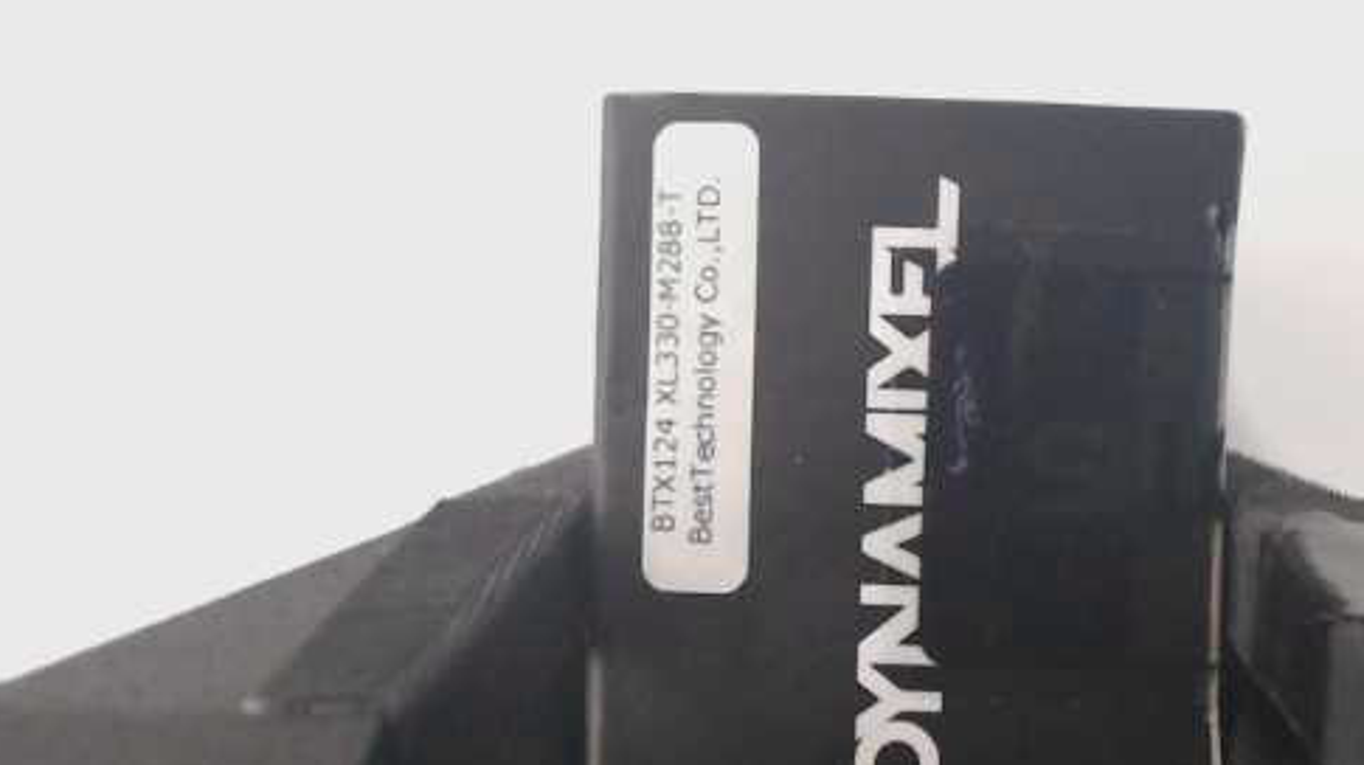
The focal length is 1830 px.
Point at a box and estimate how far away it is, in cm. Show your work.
Position in the image: (909, 350)
Edge pixels: (597, 479), (1219, 496)
Size in pixels = sqrt((1219 - 597)^2 + (496 - 479)^2) = 622 px
Actual size ≈ 4.9 cm
Distance from the camera = focal length * actual size / size in pixels = 1830 * 4.9 / 622 = 14.4 cm
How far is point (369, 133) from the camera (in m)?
0.20
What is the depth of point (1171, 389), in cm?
14.1
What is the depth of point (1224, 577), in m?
0.14
